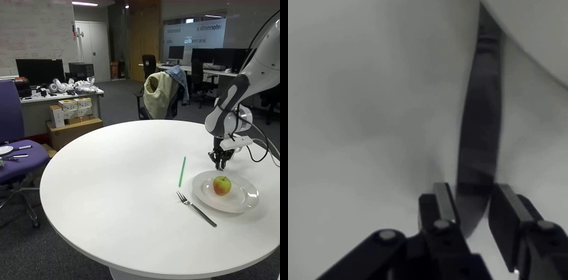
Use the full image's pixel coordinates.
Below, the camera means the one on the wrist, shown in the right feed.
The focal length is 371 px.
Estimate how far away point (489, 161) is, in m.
0.162
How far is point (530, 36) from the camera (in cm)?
12.4
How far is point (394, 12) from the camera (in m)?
0.149
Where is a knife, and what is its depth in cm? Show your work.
Location: (481, 115)
Edges: (462, 118), (500, 123)
Apparent span = √((500 - 462)² + (123 - 118)²) = 38 px
Actual span ≈ 1.6 cm
Distance = focal length · actual span / apparent span = 371 · 1.6 / 38 = 15.6 cm
